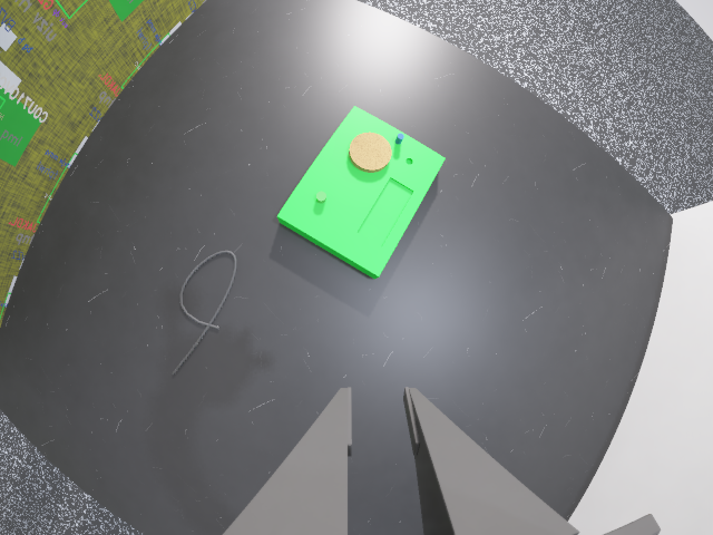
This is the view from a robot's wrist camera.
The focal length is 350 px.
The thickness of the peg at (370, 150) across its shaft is 5.0 cm.
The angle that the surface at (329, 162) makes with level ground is 0 deg.
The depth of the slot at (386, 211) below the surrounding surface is 0.3 cm.
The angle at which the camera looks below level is 81 deg.
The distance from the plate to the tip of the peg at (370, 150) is 0.9 cm.
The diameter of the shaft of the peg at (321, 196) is 1.1 cm.
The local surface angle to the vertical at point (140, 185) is 90 deg.
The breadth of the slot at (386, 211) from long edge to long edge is 3.2 cm.
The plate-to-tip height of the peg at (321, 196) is 0.9 cm.
